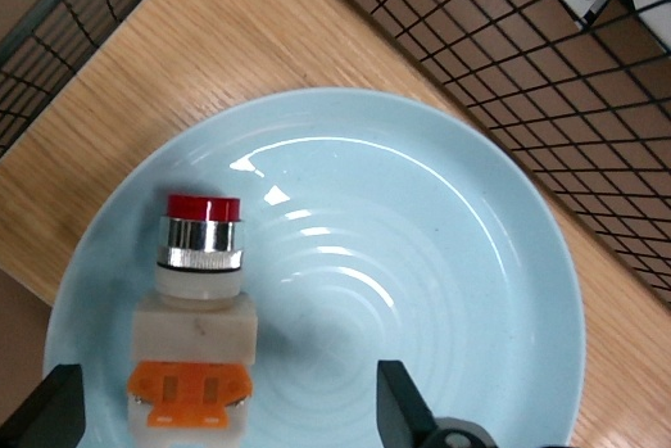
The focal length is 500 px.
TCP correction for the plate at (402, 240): right: 6.1 cm; up: 4.0 cm
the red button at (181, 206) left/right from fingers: left: 1.5 cm
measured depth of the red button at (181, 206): 15.1 cm
